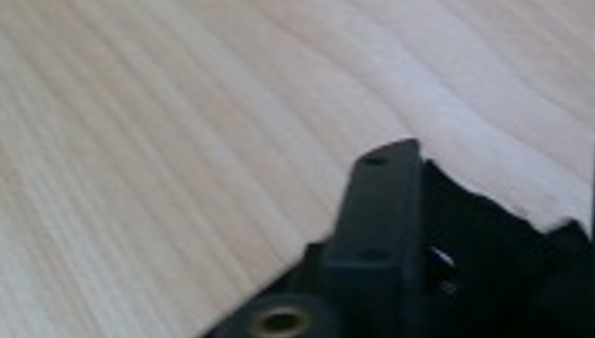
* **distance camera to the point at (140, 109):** 6.5 inches.
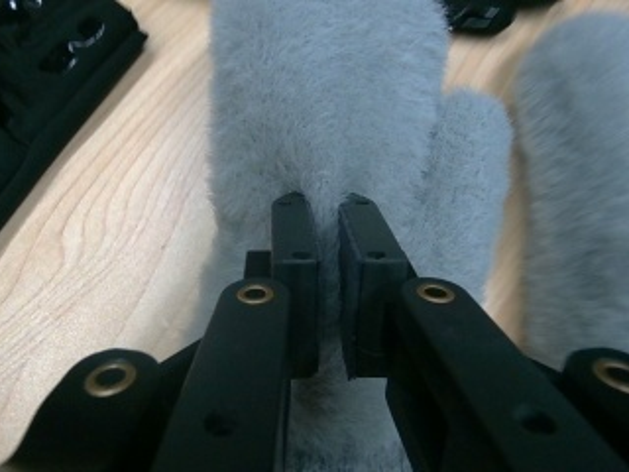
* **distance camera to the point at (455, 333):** 2.6 inches.
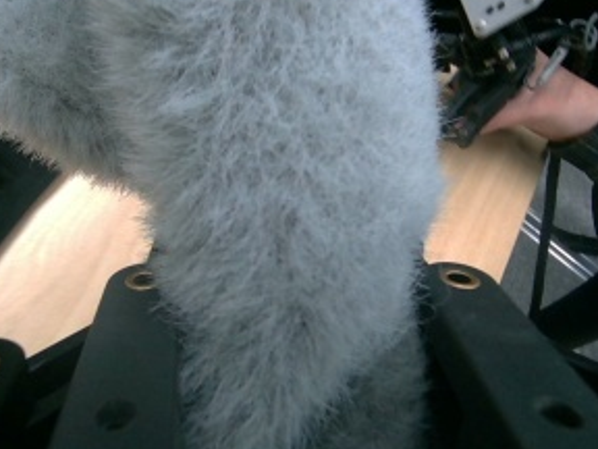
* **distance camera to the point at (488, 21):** 13.1 inches.
